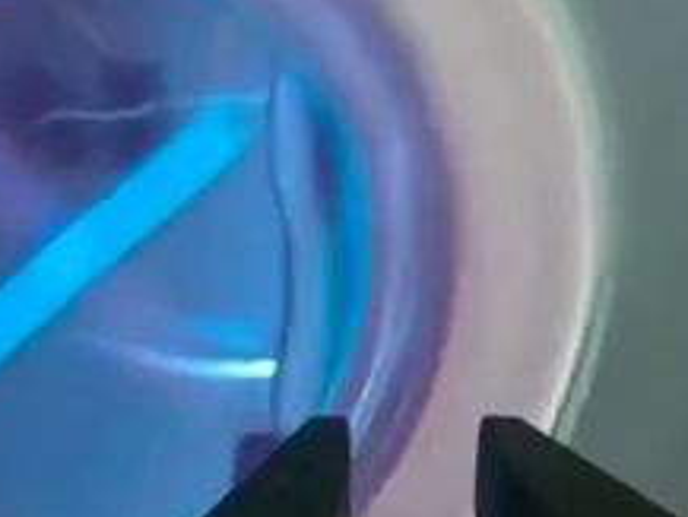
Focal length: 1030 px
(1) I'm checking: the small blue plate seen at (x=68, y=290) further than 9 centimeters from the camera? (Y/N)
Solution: Y
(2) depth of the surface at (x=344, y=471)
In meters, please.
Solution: It's roughly 0.093 meters from the lens.
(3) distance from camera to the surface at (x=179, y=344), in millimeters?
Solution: 210 millimeters.
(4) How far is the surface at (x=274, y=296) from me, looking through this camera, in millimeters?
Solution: 207 millimeters.
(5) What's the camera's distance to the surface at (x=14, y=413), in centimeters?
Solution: Somewhere near 21.0 centimeters.
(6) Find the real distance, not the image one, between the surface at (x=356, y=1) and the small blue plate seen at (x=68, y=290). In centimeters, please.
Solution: Around 8.3 centimeters.
